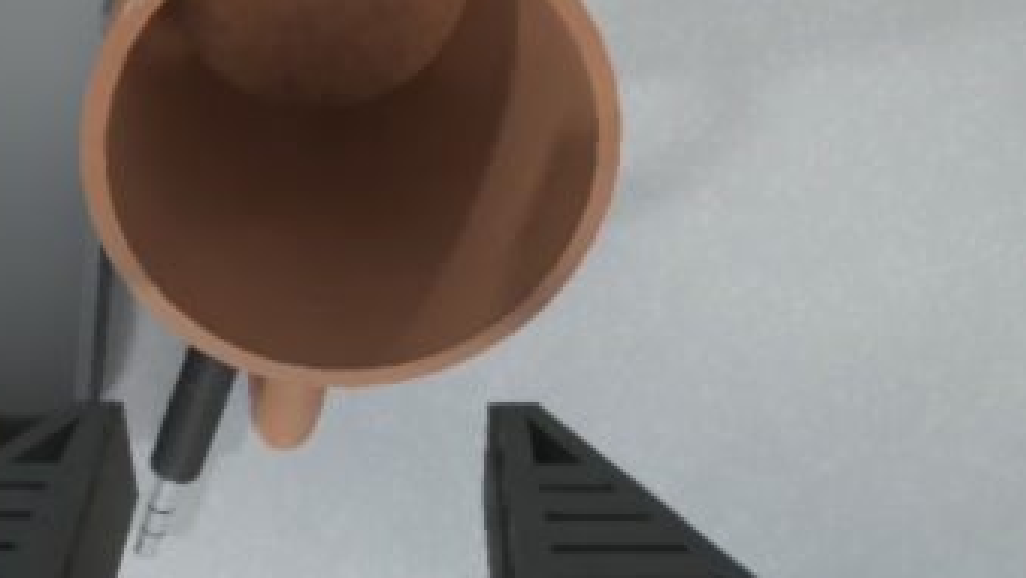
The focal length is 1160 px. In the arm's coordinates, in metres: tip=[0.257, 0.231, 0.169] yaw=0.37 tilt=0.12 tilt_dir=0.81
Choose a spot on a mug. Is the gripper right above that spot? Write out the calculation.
Mug: pixel (343, 101)
Where the gripper would land: (281, 49)
Offset right in the image ≈ 0.013 m
Offset up in the image ≈ -0.011 m
Image right, in the arm's axes = (cos(yaw), sin(yaw)) = (cos(0.37), sin(0.37)) = (0.932, 0.362)
Image up, in the arm's axes = (-sin(yaw), cos(yaw)) = (-0.362, 0.932)
Move = offset right × image right + offset up × image up = 0.013 × (0.932, 0.362) + (-0.011) × (-0.362, 0.932) = (0.016, -0.006) m
Goal = tip + move = (0.257, 0.231) + (0.016, -0.006) = (0.273, 0.225) m
Length of the move = √(0.016² + (-0.006)²) = 0.017 m
Lined up (within 0.02 m)? 0.017 < 0.02, so yes
